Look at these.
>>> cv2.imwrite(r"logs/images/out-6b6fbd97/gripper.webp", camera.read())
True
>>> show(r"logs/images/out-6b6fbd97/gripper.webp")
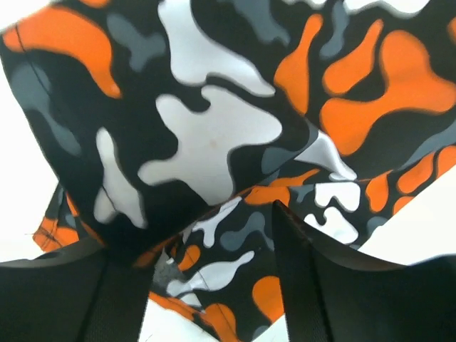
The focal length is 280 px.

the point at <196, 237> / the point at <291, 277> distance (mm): 90
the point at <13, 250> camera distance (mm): 149
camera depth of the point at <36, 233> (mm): 146
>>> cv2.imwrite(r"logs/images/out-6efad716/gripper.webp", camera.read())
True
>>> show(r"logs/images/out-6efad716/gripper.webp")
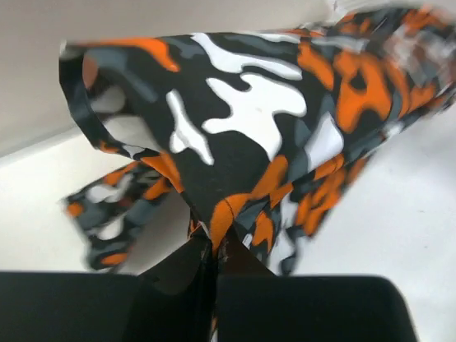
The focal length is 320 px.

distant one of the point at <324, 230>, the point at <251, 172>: point at <324, 230>
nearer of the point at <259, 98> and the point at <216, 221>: point at <216, 221>
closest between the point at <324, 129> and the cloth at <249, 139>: cloth at <249, 139>
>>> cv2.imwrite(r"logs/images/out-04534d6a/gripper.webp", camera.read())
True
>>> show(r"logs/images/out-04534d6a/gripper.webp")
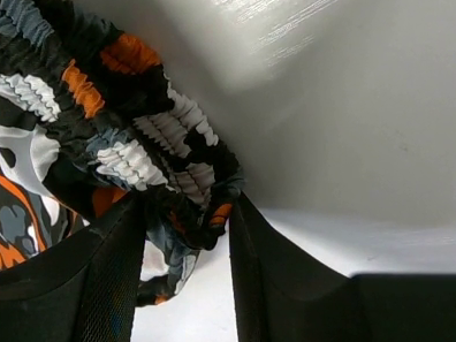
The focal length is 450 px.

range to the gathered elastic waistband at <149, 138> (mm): 119
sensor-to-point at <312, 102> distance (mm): 110
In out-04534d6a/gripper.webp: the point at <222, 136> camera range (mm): 134
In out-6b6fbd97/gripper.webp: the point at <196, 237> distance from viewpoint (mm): 179
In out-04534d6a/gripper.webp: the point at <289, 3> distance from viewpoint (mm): 96
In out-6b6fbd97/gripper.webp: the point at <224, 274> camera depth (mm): 193
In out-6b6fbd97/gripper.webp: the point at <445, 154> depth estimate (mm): 208
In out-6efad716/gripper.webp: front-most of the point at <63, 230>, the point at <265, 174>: point at <265, 174>
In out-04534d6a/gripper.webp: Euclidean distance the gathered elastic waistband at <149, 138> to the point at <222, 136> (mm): 25
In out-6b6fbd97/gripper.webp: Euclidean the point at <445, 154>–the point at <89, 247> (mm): 243
